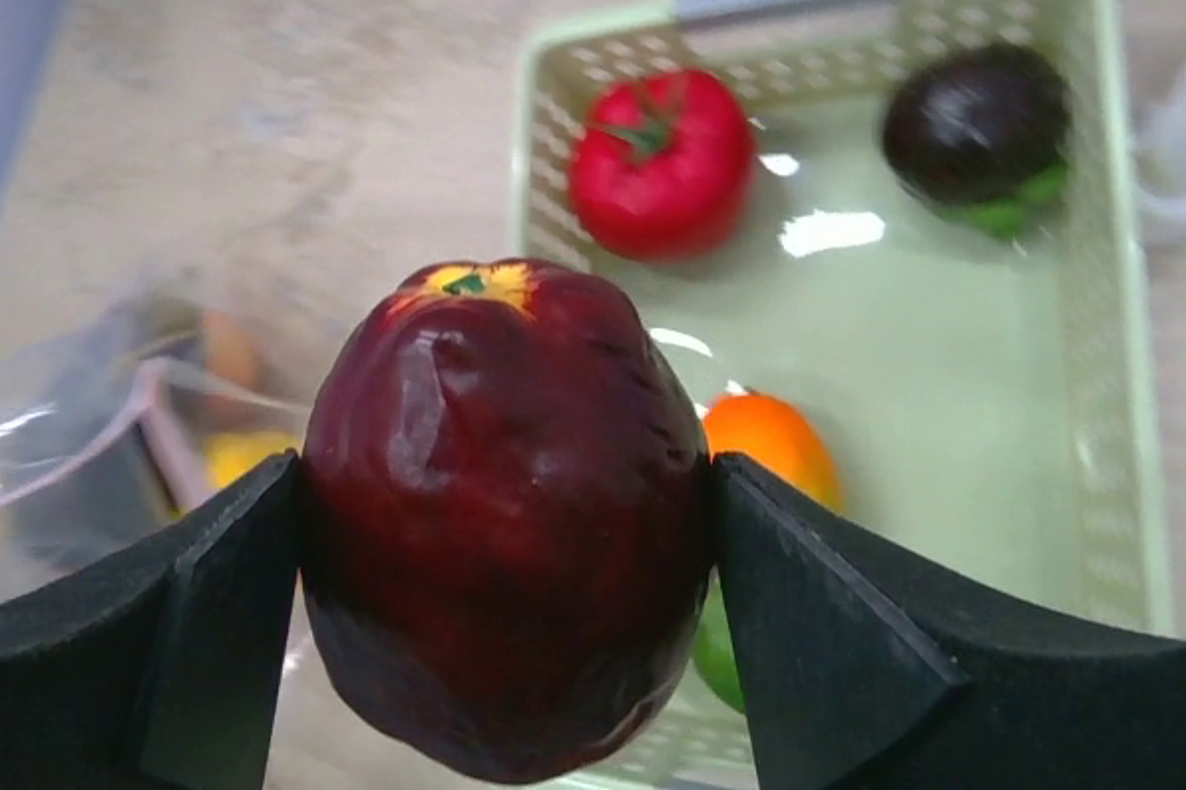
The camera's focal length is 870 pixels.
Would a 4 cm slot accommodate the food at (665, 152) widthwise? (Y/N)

N

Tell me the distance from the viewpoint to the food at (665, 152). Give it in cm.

34.3

